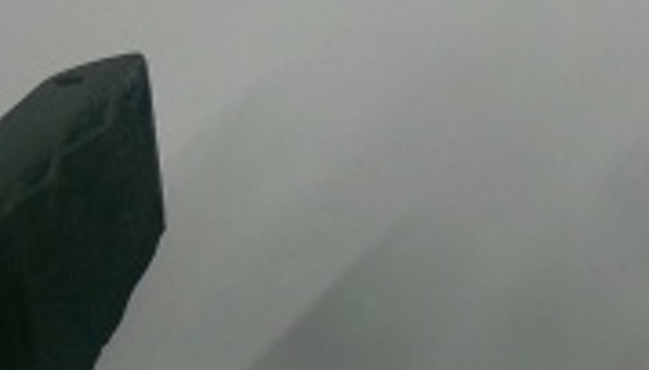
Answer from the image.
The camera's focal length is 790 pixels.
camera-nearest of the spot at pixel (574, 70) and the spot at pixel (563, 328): spot at pixel (563, 328)
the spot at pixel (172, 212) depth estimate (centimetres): 14
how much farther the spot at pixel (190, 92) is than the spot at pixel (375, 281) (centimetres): 2
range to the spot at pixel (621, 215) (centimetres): 12
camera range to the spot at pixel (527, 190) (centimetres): 13
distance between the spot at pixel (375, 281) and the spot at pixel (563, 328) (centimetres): 3
